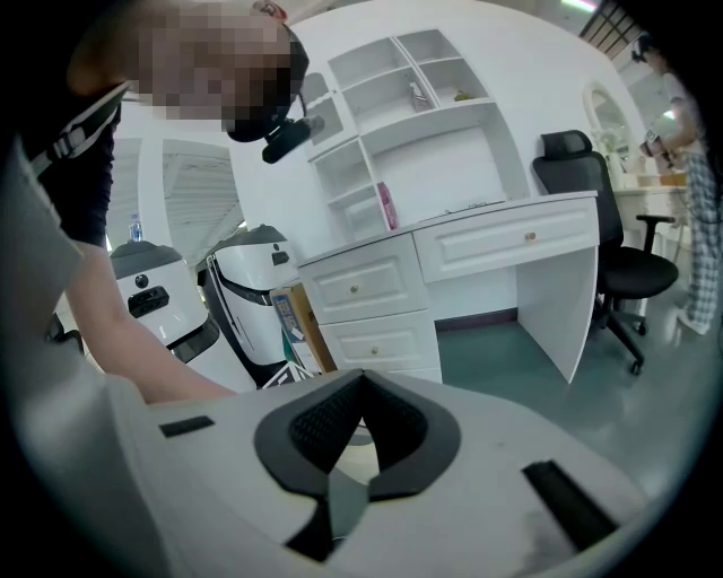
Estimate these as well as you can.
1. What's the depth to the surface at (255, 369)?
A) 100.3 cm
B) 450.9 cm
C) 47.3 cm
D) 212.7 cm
A
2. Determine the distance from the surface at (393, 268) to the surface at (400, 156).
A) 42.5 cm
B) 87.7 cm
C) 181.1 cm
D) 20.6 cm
B
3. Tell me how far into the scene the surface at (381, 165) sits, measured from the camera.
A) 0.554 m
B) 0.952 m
B
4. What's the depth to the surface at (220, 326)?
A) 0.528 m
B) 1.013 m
B
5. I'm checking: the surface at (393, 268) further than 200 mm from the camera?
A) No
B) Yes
B
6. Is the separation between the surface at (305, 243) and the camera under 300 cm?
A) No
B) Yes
B
